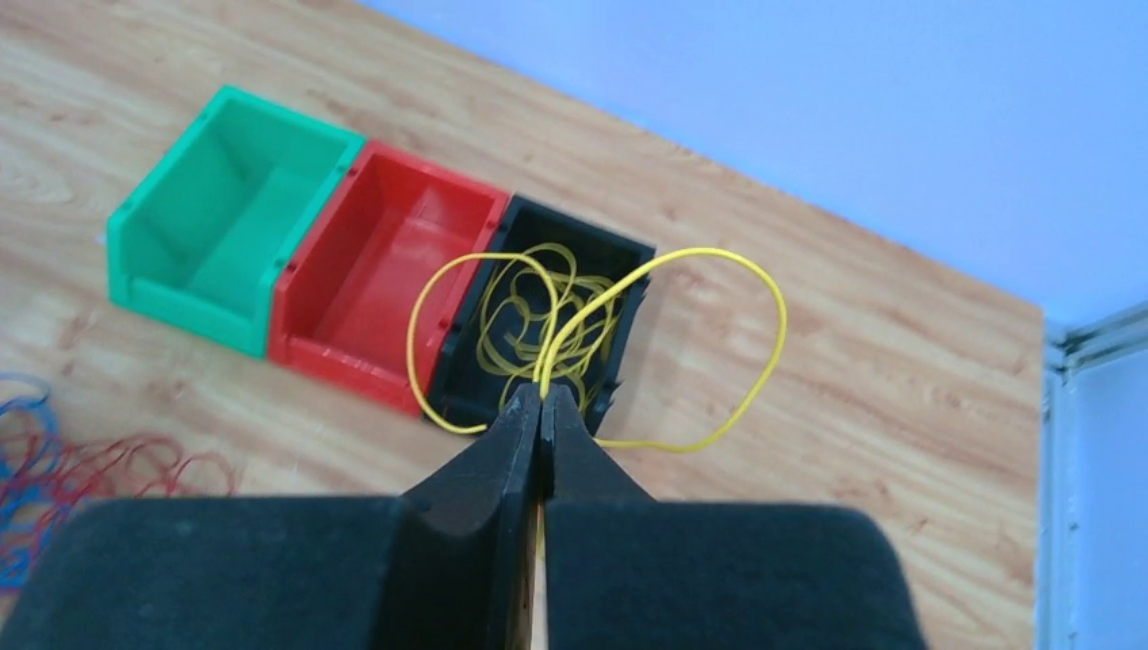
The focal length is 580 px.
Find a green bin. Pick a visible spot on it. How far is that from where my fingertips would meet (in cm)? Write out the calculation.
Where the fingertips would meet: at (545, 398), depth ≈ 14.9 cm
Green bin: at (209, 226), depth ≈ 47.6 cm
Forward = object depth - fingertip depth = 47.6 - 14.9 = 32.7 cm
Right of the fingertips ≈ -29.0 cm
Down from the fingertips ≈ -9.8 cm
Total distance = sqrt(forward^2 + right^2 + down^2) = sqrt(32.7^2 + (-29.0)^2 + (-9.8)^2) = 44.8 cm
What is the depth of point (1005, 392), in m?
0.55
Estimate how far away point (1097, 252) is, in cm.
52.9
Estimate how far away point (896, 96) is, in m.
0.48
